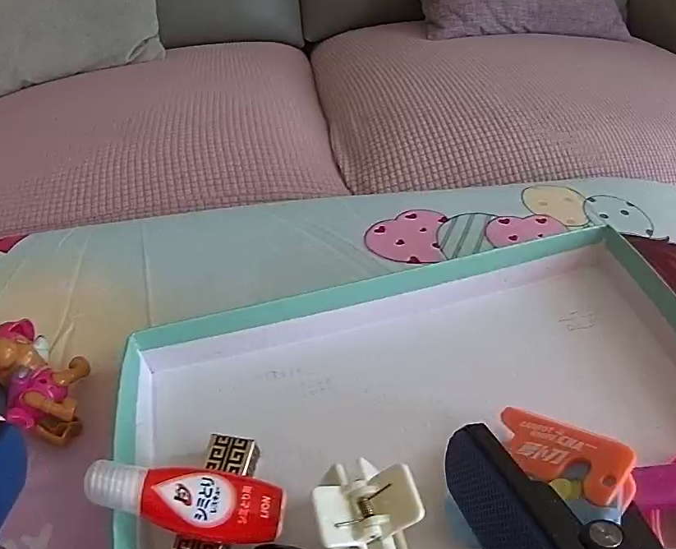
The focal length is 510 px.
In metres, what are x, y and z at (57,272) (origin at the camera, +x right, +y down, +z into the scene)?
(-0.197, -0.002, 0.318)

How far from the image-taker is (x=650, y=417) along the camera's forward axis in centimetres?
21.6

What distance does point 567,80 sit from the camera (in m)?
0.551

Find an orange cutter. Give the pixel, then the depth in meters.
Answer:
[572,449], 0.168 meters

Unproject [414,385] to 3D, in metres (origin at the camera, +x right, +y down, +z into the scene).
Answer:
(0.038, 0.054, 0.242)

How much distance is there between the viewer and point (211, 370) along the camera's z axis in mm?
253

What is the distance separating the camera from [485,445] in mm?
100

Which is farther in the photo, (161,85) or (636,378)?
(161,85)

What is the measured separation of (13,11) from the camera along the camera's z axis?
2.025 feet

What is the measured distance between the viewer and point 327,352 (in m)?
0.260

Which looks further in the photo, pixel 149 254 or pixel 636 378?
pixel 149 254

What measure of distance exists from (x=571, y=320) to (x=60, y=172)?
46.6 centimetres

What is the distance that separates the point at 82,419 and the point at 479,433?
21.1 centimetres

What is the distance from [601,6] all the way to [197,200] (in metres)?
0.777

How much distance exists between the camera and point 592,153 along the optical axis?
1.453ft

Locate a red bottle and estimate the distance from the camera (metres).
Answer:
[199, 499], 0.162 metres

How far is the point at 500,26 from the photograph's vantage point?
696 millimetres

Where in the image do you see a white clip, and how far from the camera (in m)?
[367, 519], 0.151 m

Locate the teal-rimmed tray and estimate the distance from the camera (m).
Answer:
(129, 526), 0.170 m

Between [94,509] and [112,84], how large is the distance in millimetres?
606

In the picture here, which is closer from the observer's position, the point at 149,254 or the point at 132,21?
the point at 149,254
